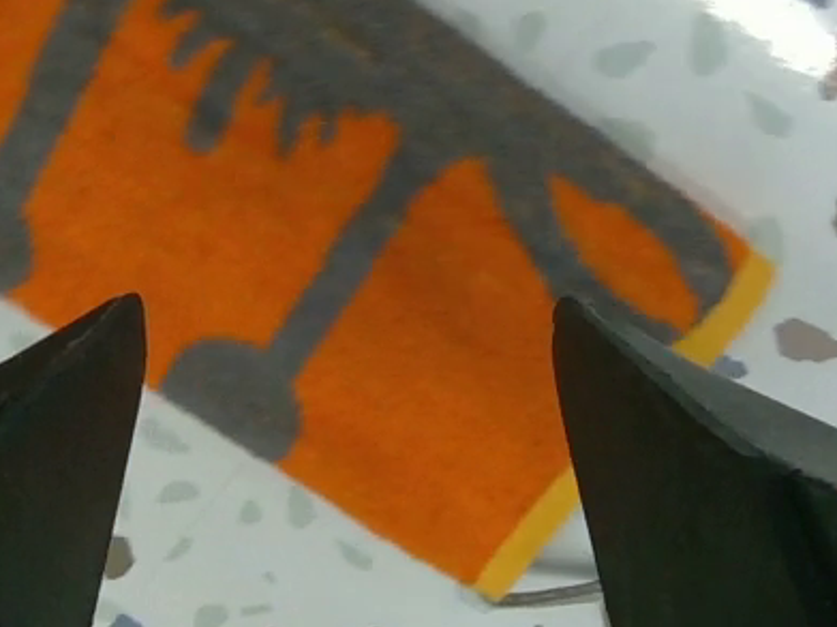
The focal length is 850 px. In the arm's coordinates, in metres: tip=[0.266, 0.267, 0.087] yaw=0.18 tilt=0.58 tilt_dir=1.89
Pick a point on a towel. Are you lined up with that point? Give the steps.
Towel: at (18, 16)
Where the gripper would land: (374, 211)
Offset right in the picture ~ -0.087 m
Offset up in the picture ~ 0.048 m
Picture right, in the arm's axes = (cos(yaw), sin(yaw)) = (cos(0.18), sin(0.18)) = (0.984, 0.179)
Picture up, in the arm's axes = (-sin(yaw), cos(yaw)) = (-0.179, 0.984)
Move = offset right * picture right + offset up * picture up = -0.087 * (0.984, 0.179) + 0.048 * (-0.179, 0.984) = (-0.094, 0.032) m
Target = tip + move = (0.266, 0.267) + (-0.094, 0.032) = (0.172, 0.299) m
Distance to move = sqrt((-0.094)**2 + 0.032**2) = 0.099 m
Lined up (within 0.02 m)? 0.099 >= 0.02, so no
